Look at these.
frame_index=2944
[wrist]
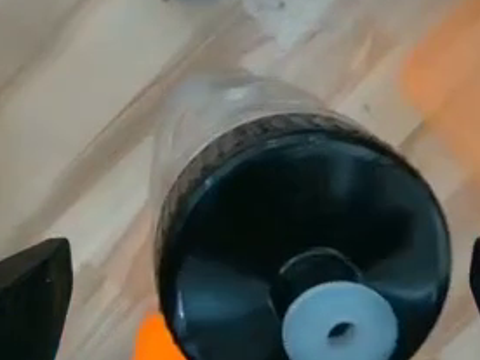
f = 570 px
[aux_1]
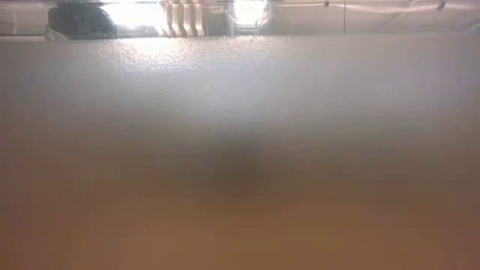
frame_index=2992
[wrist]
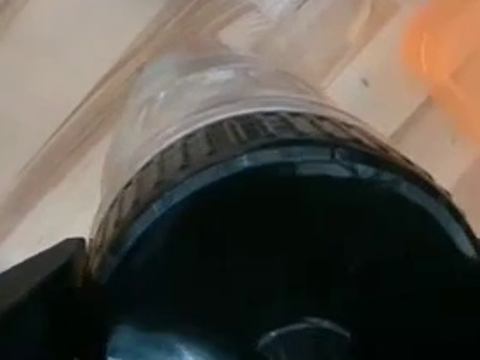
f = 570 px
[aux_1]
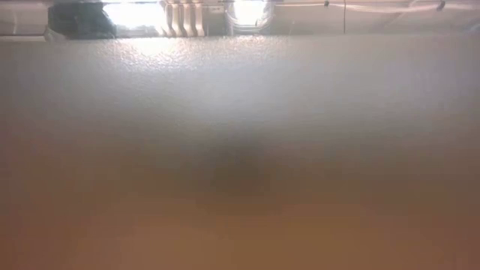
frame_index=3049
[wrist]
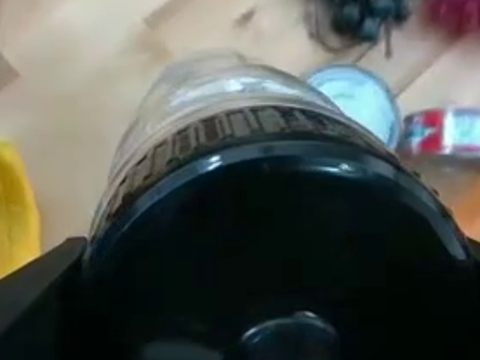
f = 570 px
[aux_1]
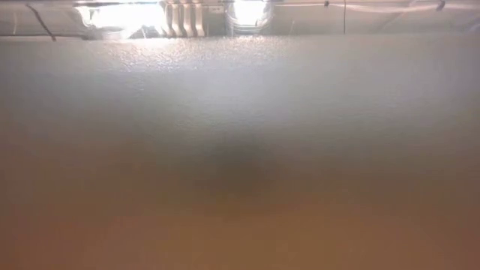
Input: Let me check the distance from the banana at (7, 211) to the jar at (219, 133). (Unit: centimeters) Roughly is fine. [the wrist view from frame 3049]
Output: Around 30 cm
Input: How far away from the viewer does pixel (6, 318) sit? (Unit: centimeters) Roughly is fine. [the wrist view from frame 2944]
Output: Around 8 cm
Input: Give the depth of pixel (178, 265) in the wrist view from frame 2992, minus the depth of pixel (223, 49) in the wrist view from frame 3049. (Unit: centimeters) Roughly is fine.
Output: -35 cm
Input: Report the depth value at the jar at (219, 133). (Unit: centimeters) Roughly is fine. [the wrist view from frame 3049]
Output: Around 9 cm
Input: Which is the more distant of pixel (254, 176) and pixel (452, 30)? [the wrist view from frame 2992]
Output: Pixel (452, 30)
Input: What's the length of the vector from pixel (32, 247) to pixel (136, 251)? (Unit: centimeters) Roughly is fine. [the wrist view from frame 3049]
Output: Around 31 cm
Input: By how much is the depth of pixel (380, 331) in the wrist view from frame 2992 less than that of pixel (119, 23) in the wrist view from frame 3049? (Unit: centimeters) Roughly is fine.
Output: 33 cm
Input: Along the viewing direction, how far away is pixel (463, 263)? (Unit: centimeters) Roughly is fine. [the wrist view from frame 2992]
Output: Around 9 cm
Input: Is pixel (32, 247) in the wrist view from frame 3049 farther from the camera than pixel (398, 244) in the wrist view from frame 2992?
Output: Yes
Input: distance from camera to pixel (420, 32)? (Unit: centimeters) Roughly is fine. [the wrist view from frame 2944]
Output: Around 32 cm
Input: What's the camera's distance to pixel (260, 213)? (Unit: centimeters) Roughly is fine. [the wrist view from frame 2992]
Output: Around 8 cm
